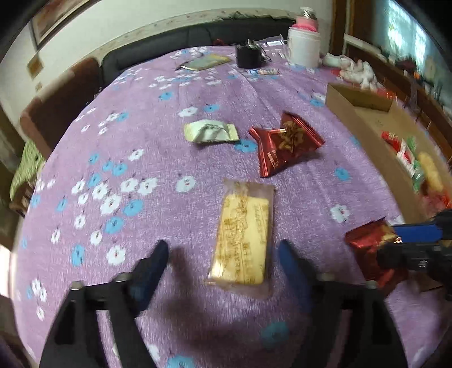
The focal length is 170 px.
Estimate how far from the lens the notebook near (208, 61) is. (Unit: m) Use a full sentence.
The distance from the camera to the notebook near (208, 61) is 0.342 m.

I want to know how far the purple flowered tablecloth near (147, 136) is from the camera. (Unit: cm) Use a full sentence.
Looking through the camera, the purple flowered tablecloth near (147, 136) is about 20.1 cm away.

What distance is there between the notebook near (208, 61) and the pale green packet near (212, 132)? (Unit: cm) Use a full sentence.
The Euclidean distance from the notebook near (208, 61) to the pale green packet near (212, 132) measures 32.6 cm.

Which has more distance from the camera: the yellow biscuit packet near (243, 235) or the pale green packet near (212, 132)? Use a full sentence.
Comparing how far the pale green packet near (212, 132) and the yellow biscuit packet near (243, 235) are from the camera, the farther is the pale green packet.

